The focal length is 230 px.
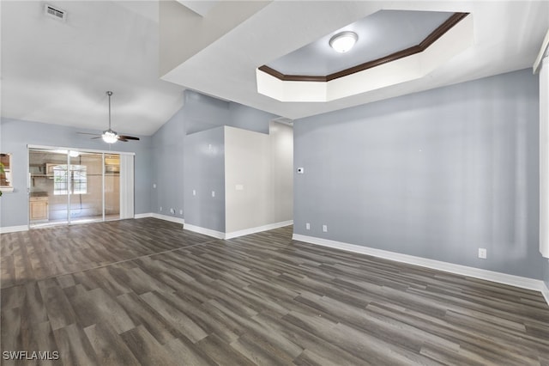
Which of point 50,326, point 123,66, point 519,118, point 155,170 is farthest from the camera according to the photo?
point 155,170

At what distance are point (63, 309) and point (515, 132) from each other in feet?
19.3

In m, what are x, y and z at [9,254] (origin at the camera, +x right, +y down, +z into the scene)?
(-5.14, 1.39, 4.43)

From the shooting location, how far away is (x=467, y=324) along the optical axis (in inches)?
86.8

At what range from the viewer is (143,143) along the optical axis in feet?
30.1

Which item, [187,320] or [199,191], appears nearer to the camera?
[187,320]

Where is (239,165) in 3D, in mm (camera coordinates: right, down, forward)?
(-887, -449, 5820)

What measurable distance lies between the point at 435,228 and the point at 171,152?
820 cm

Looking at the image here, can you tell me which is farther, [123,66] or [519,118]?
[123,66]

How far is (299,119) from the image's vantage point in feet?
17.4

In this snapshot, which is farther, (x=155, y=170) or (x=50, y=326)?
(x=155, y=170)

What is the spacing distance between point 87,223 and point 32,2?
6.37 meters

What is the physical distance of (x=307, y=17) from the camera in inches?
79.8

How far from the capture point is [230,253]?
4414 millimetres

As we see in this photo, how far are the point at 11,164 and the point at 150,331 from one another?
778cm

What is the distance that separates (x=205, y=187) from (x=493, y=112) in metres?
5.81

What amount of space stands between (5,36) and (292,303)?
6566 mm

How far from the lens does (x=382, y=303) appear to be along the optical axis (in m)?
2.59

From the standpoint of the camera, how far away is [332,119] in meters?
4.75

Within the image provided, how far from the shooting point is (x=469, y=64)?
2795 millimetres

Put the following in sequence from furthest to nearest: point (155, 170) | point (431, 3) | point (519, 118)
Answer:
point (155, 170)
point (519, 118)
point (431, 3)

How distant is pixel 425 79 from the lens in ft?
10.6

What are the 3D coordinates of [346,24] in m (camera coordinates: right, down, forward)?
(0.68, -1.48, 2.13)
